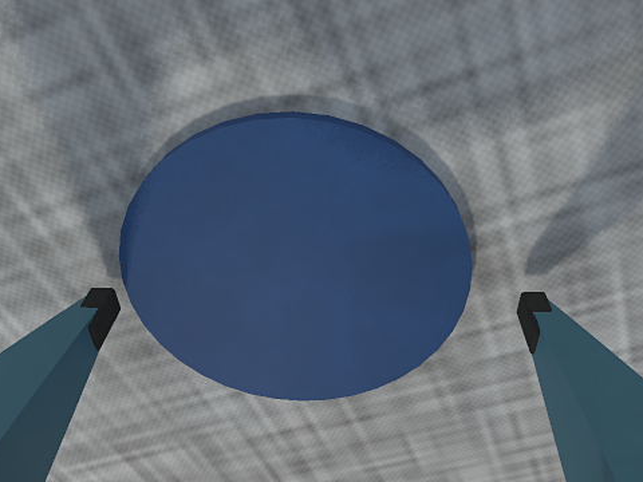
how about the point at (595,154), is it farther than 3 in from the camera Yes
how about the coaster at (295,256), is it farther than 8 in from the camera No
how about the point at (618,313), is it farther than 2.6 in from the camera Yes
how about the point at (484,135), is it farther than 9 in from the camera No
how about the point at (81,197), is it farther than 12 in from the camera No
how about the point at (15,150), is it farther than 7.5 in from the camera No
